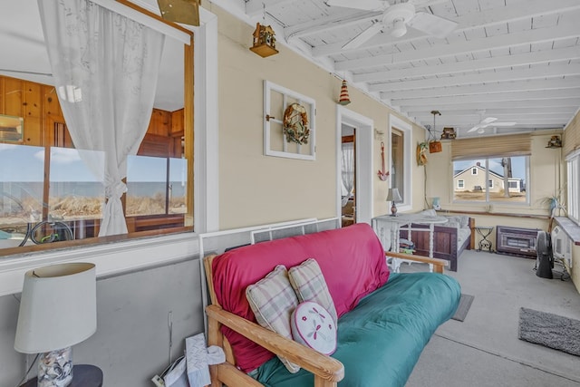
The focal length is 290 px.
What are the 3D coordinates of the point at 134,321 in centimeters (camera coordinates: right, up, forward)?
(-81, -66, 152)

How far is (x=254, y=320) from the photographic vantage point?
5.19 feet

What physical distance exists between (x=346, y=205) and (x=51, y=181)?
419 centimetres

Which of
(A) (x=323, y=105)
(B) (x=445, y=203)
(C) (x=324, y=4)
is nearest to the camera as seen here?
(C) (x=324, y=4)

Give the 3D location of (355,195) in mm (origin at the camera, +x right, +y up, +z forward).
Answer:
(945, -26, 4195)

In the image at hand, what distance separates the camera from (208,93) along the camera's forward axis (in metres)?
1.87

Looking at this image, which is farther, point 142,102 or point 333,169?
point 333,169

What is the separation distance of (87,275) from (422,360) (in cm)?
237

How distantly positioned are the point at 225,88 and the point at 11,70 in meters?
1.20

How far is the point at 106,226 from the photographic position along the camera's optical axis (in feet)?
5.16

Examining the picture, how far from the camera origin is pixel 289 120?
245 centimetres

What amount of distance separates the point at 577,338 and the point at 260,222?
2.97 metres

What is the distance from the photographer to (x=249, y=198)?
2186 millimetres

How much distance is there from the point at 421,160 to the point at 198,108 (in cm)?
492

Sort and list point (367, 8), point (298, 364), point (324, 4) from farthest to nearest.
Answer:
point (324, 4) → point (367, 8) → point (298, 364)

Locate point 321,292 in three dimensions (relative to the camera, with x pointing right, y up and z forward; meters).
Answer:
(0.19, -0.60, 1.78)

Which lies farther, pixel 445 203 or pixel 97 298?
pixel 445 203

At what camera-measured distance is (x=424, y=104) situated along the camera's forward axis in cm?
440

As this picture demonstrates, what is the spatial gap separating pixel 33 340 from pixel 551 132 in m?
7.40

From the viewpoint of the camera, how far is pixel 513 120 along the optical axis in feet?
16.4

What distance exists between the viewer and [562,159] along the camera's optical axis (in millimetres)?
5285

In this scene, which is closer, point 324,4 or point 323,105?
point 324,4

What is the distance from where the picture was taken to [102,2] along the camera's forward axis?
1.51 metres
